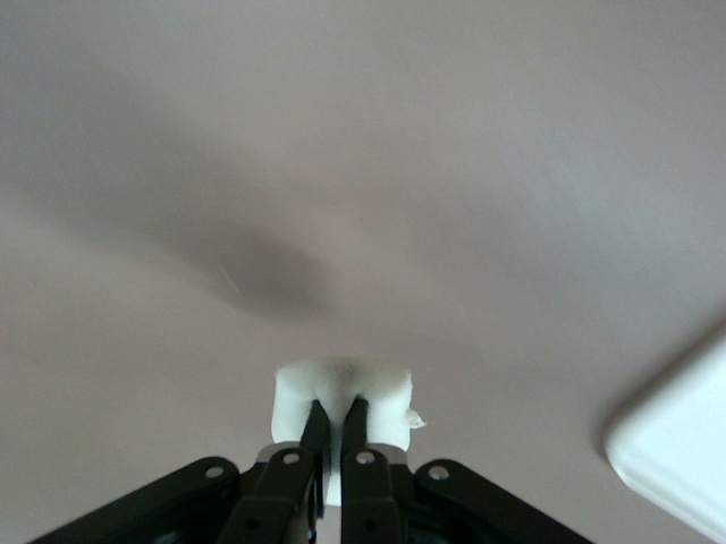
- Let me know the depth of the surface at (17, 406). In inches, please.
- about 10.6 inches
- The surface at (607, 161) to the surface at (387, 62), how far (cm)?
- about 11.8 centimetres
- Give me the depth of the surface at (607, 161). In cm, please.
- about 21.5 centimetres
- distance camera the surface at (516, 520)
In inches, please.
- about 3.7 inches
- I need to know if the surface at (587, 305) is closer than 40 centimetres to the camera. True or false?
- true
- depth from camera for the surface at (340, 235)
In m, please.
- about 0.228 metres
